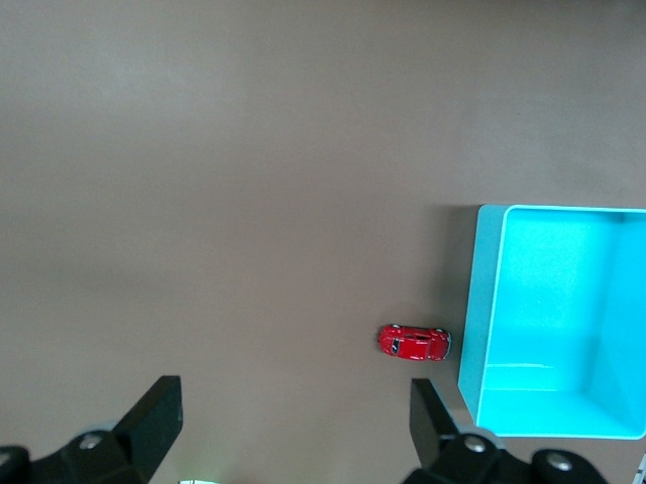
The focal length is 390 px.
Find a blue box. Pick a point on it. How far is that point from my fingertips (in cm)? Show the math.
Where the fingertips would meet: at (299, 385), depth ≈ 16.4 cm
Blue box: at (552, 367), depth ≈ 62.7 cm
Forward = object depth − fingertip depth = 62.7 − 16.4 = 46.3 cm
Right of the fingertips ≈ 37.9 cm
Down from the fingertips ≈ 14.1 cm
Total distance = √(forward² + right² + down²) = √(46.3² + 37.9² + 14.1²) = 61.5 cm
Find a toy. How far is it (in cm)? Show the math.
Position in the image: (402, 342)
Opposite edges: (378, 340), (451, 345)
Span in pixels = √((451 − 378)² + (345 − 340)²) = 73 px
Real span ≈ 11.1 cm
Depth = focal length × real span / span in pixels = 390 × 11.1 / 73 = 59.3 cm
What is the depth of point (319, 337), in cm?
60.6
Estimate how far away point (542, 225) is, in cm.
57.7
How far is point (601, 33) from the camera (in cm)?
52.1
